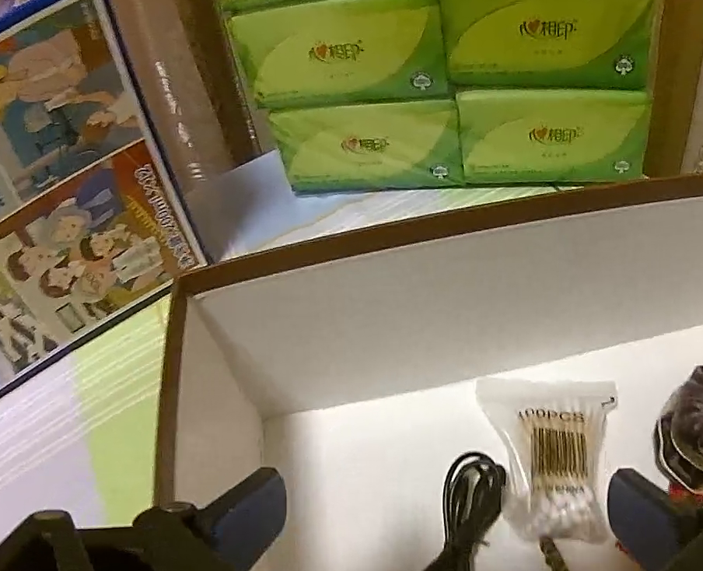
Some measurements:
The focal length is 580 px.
distant one of pixel (138, 496), pixel (663, 81): pixel (663, 81)
distant one of pixel (432, 97), pixel (469, 341): pixel (432, 97)
distant one of pixel (681, 182), pixel (492, 96): pixel (492, 96)
distance between pixel (138, 496) and pixel (469, 341): 8.1 inches
